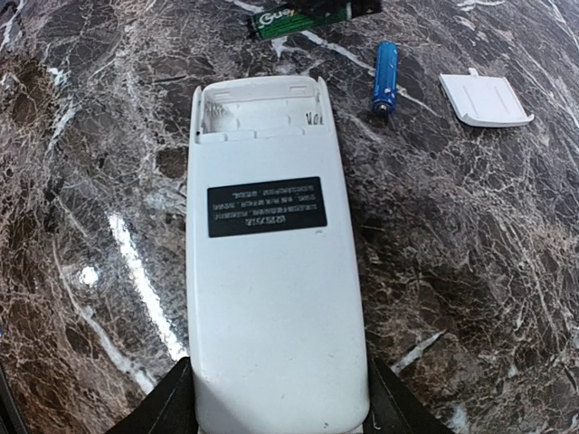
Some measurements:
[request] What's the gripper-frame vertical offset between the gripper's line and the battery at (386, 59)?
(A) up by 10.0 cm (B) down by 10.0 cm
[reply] (A)
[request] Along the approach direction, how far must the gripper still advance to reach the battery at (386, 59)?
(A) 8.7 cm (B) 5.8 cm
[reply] (A)
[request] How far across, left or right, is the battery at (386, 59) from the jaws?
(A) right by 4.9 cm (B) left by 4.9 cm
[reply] (A)
